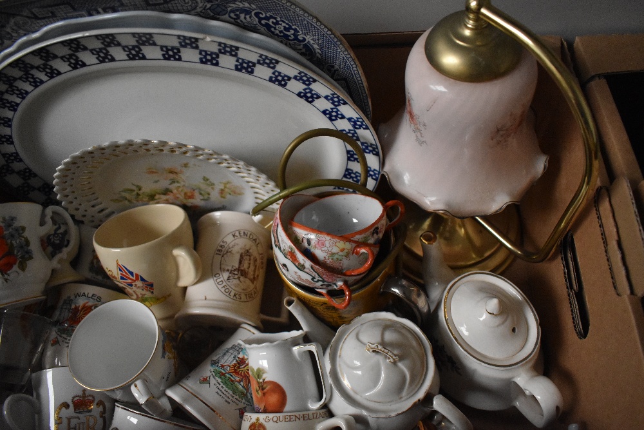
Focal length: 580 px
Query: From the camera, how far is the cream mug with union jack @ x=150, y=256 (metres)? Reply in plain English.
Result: About 0.497 m.
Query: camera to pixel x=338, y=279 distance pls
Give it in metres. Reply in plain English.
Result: Depth: 0.459 m.
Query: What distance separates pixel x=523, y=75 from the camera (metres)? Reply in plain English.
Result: Depth: 0.413 m.
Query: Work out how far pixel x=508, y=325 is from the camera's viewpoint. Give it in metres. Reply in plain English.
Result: 0.445 m.
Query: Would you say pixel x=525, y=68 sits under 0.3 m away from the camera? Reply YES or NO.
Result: NO
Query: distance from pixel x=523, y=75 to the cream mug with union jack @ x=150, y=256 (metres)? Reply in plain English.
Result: The distance is about 0.333 m.
